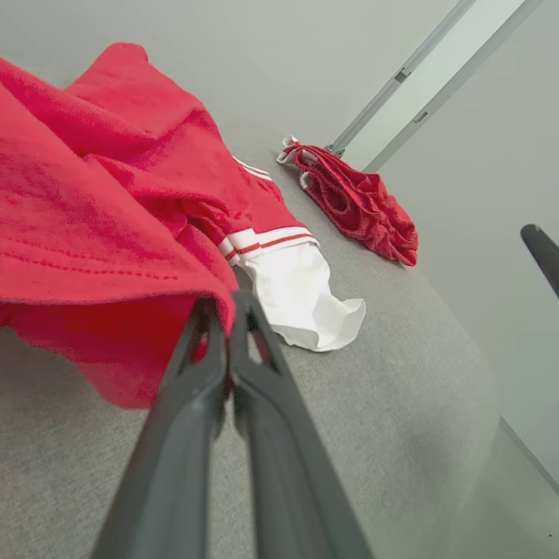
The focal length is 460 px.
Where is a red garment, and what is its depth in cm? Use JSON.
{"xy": [355, 200], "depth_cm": 46.5}
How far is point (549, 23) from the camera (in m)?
0.955
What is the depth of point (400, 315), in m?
0.440
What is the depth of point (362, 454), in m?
0.280
